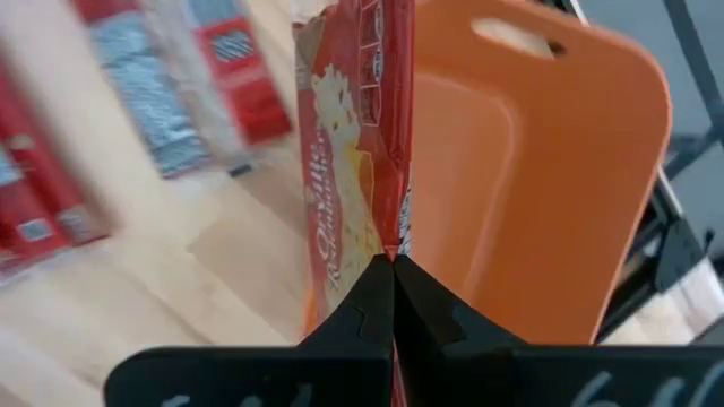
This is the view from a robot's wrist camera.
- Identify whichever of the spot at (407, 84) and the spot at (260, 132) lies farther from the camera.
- From the camera's viewpoint, the farther of the spot at (407, 84) and the spot at (260, 132) is the spot at (260, 132).
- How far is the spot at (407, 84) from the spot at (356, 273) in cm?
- The distance of the spot at (407, 84) from the spot at (356, 273) is about 6.6 centimetres.
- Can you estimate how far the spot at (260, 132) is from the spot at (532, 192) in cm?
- Between the spot at (532, 192) and the spot at (260, 132), the distance is 21.9 centimetres.
